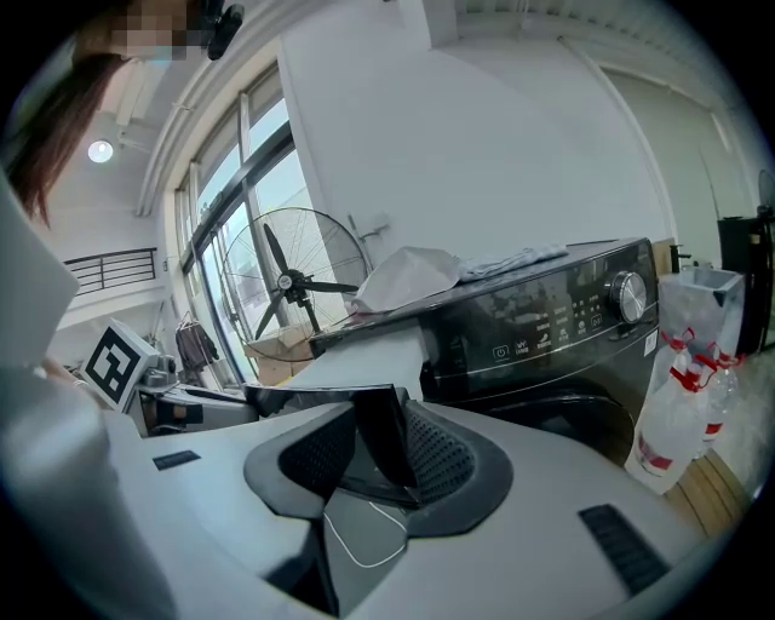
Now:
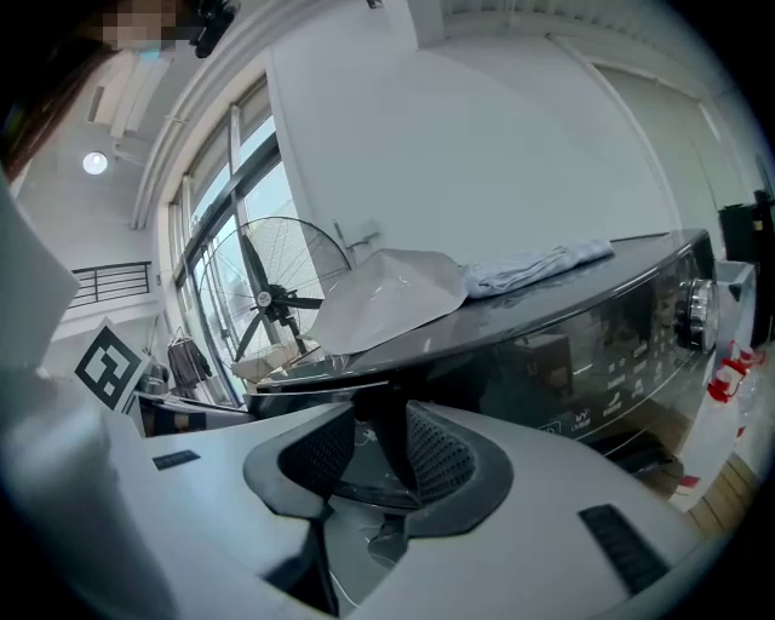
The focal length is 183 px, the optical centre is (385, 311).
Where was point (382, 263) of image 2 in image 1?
[404, 257]
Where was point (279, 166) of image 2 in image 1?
[292, 155]
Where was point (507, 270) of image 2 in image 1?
[487, 263]
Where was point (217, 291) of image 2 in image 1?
[226, 276]
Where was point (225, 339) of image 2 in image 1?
[234, 323]
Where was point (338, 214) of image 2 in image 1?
[351, 206]
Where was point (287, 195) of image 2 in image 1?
[300, 185]
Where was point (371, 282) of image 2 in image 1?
[398, 268]
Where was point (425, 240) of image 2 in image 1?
[430, 233]
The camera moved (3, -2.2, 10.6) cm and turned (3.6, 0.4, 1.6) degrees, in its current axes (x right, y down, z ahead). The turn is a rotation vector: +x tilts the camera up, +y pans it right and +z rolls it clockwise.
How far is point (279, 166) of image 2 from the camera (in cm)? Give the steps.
Same point in image 1: (292, 155)
Lens distortion: too large to triangulate
Estimated depth ~ 124.7 cm
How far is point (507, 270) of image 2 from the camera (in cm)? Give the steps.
Same point in image 1: (487, 263)
Lens distortion: too large to triangulate
Estimated depth ~ 17.6 cm
